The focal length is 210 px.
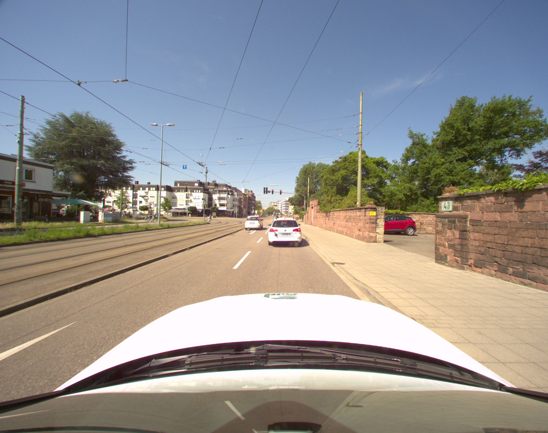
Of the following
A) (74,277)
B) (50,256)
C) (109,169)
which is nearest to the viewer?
(74,277)

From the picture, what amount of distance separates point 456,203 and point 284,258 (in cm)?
544

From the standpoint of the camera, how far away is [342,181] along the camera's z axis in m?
32.4

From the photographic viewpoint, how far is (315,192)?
49465mm

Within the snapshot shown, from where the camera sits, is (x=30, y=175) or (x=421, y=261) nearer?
(x=421, y=261)

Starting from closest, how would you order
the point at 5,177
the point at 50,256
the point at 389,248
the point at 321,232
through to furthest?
the point at 50,256, the point at 389,248, the point at 321,232, the point at 5,177

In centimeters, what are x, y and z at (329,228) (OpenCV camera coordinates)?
(496, 126, 1953)

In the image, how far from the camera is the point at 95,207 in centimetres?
3198

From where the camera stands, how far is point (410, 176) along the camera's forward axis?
29463 millimetres

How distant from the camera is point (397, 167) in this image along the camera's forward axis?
112 ft

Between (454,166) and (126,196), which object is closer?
(454,166)

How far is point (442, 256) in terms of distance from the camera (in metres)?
6.24

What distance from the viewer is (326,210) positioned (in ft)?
64.3

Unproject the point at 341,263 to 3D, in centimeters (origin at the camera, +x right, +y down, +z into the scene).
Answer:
(198, 149, 638)

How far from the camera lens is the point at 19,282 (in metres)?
4.55

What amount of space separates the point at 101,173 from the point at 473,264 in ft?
159

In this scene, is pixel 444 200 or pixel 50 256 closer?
pixel 444 200

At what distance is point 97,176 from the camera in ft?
119

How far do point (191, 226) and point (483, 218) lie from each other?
24838 millimetres

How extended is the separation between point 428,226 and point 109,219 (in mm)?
33838

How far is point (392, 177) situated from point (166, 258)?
3564 cm

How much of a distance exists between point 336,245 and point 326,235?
4363 millimetres

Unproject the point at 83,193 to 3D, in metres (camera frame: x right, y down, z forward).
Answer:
(-34.43, -3.86, 36.33)
